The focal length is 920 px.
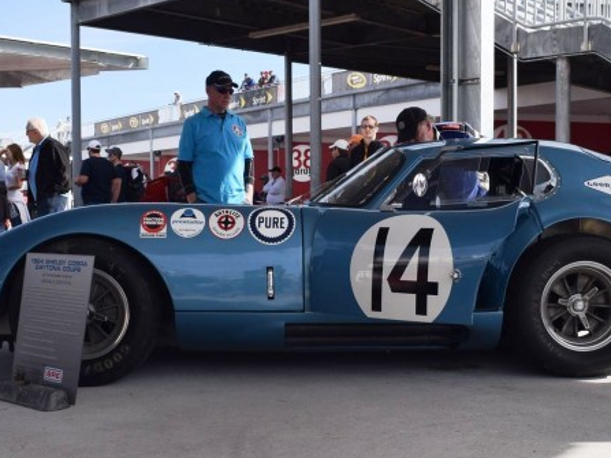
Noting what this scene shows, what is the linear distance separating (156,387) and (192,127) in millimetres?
2174

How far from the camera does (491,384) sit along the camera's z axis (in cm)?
462

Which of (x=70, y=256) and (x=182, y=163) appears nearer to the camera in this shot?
(x=70, y=256)

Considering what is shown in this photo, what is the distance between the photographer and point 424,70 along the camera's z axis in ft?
59.9

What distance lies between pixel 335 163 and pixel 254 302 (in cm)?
525

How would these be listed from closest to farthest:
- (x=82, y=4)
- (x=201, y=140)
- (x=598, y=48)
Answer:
1. (x=201, y=140)
2. (x=598, y=48)
3. (x=82, y=4)

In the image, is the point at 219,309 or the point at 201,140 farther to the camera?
the point at 201,140

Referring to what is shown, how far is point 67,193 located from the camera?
33.8ft

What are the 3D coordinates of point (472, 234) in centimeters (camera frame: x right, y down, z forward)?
(86, 3, 468)

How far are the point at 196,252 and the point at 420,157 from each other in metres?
1.32

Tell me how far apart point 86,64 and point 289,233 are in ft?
37.0

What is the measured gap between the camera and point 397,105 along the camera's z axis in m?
23.3

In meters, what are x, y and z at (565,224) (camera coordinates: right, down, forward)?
(1.37, -0.02, 4.80)

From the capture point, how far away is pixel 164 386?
15.2 ft

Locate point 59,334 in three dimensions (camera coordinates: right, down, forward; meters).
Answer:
(-1.16, 0.50, 4.35)

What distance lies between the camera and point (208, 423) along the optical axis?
3.94 meters

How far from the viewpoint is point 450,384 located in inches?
182

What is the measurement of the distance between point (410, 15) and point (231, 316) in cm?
942

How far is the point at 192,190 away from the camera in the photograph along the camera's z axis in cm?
618

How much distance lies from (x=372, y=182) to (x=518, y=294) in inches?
38.6

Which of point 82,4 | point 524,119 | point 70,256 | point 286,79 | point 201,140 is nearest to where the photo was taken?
point 70,256

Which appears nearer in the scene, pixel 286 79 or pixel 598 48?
pixel 598 48

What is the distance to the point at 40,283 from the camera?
14.6 ft
